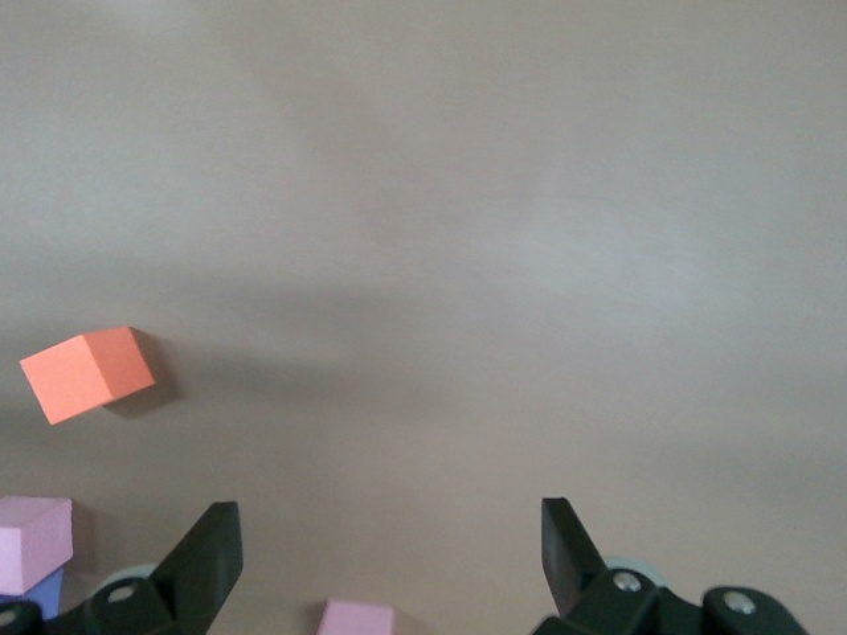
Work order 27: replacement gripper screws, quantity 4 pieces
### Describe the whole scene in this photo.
A few coloured blocks lie on a plain greyish-beige surface, mostly towards the left and bottom of the view. Two black gripper fingers reach in from the bottom edge, and most of the surface is empty.

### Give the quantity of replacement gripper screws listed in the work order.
The work order lists 4 pieces.

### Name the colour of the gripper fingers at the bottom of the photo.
The gripper fingers are black.

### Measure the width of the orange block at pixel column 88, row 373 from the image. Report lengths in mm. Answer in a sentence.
My estimate is 58 mm.

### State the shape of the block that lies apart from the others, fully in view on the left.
It is shaped like a cube.

